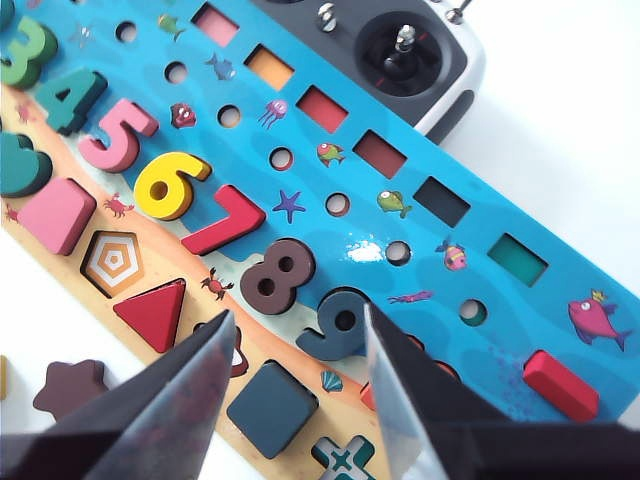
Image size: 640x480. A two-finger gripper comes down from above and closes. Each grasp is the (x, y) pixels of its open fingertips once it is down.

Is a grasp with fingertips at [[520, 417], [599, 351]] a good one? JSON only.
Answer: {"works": false, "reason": "slips"}

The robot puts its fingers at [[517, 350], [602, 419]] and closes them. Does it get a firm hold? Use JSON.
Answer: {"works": true}

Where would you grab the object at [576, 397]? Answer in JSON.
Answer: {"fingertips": [[492, 347], [626, 424]]}

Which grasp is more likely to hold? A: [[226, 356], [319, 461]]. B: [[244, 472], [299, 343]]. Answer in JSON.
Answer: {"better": "A", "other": "slips"}

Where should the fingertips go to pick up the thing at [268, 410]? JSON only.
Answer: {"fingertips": [[230, 369], [316, 448]]}

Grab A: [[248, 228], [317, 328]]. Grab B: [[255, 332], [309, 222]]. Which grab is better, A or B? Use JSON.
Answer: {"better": "B", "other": "blocked"}

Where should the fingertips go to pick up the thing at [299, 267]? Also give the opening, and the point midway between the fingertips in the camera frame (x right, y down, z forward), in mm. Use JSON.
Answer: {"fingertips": [[235, 315], [325, 237]], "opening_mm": 60, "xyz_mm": [-23, 19, 228]}

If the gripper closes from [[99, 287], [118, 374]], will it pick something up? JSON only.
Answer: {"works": false, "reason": "slips"}

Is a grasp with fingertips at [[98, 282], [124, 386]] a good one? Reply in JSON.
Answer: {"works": false, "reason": "slips"}

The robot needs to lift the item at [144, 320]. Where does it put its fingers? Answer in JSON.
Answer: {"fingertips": [[144, 272], [167, 367]]}

